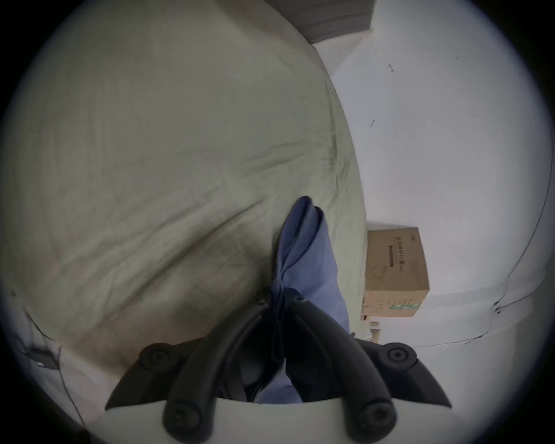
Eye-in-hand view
Question: From point (x=405, y=232), how far is point (x=373, y=321)?
A. 62.7 inches
B. 90.1 inches
C. 43.6 inches
Answer: B

Question: Depth to point (x=389, y=210), please.
A. 189.5 inches
B. 92.0 inches
C. 44.6 inches
D. 21.7 inches
Answer: C

Question: What's the straight distance from point (x=381, y=260) over to point (x=389, y=146)?
A. 17.7 inches
B. 32.3 inches
C. 58.8 inches
Answer: B

Question: I'd like the distance from the camera to point (x=381, y=260).
A. 18.2 inches
B. 27.7 inches
C. 42.4 inches
Answer: C

Question: Please tell me whether point (x=247, y=314) or point (x=405, y=232) is farther from the camera.
A. point (x=247, y=314)
B. point (x=405, y=232)
Answer: B

Question: farther from camera: point (x=373, y=321) than point (x=370, y=284)?
A. No
B. Yes
Answer: B

Question: What distance separates point (x=389, y=146) from the camera?
A. 32.7 inches
B. 18.9 inches
Answer: A

